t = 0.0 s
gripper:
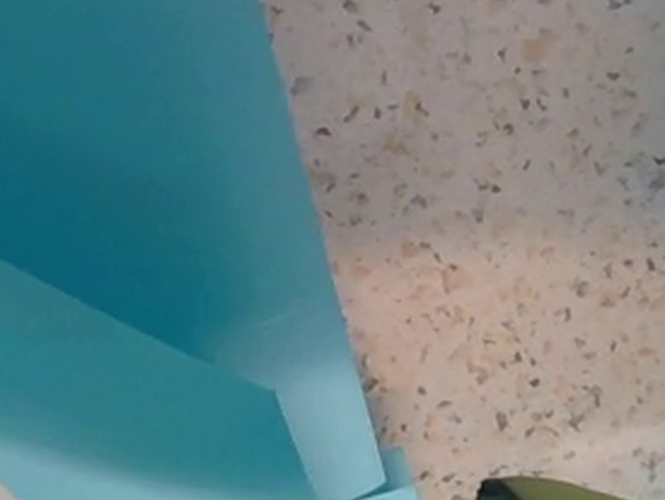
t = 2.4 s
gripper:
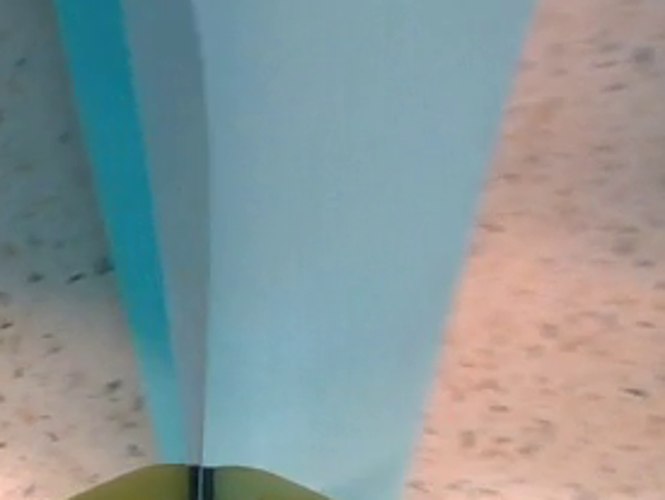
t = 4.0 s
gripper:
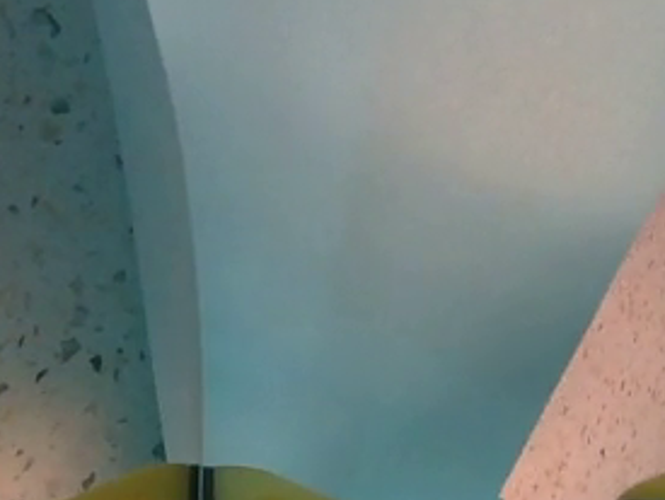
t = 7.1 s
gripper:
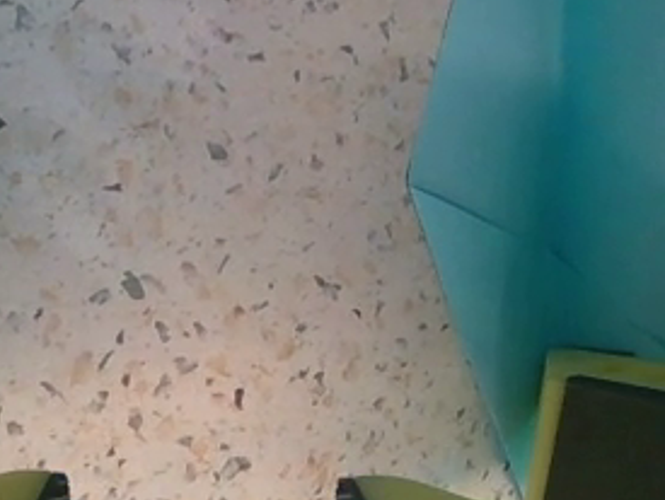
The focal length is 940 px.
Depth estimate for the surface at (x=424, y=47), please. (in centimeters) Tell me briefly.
Estimated at 18.4 centimetres.
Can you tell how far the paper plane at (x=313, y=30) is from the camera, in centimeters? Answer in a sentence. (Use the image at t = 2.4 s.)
It's 16.2 centimetres away.
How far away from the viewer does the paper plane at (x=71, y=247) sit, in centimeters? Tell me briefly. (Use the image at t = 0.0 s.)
Depth: 13.3 centimetres.
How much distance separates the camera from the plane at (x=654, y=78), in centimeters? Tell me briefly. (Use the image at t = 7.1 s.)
Close to 19.7 centimetres.
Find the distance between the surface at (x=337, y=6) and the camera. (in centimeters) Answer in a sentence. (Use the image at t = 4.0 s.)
I'd estimate 10.2 centimetres.
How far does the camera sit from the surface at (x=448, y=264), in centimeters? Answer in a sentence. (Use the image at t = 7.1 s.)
Its depth is about 19.4 centimetres.
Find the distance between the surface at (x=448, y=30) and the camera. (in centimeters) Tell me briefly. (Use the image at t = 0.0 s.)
15.7 centimetres or so.
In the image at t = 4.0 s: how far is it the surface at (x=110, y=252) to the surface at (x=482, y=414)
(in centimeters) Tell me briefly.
Somewhere around 5.4 centimetres.
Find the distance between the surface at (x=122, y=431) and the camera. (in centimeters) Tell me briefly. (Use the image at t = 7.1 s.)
14.9 centimetres or so.
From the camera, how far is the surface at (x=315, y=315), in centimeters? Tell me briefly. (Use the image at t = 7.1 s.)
About 17.3 centimetres.
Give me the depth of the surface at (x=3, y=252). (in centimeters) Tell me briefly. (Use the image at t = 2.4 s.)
Close to 14.0 centimetres.
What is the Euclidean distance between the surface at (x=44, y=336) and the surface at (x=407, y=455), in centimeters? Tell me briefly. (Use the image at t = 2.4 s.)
Approximately 7.3 centimetres.
